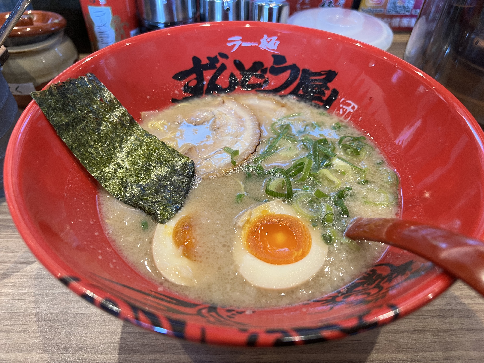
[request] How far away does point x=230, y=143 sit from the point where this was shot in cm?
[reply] 23.1 cm
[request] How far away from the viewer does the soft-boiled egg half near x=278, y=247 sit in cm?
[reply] 17.0 cm
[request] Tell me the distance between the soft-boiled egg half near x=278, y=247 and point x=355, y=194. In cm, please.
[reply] 6.1 cm
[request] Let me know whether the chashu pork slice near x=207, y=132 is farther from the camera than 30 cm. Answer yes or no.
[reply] no
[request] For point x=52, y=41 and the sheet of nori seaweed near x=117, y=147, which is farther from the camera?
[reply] point x=52, y=41
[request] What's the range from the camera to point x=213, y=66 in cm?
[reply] 25.1 cm
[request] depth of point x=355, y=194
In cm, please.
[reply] 20.2 cm
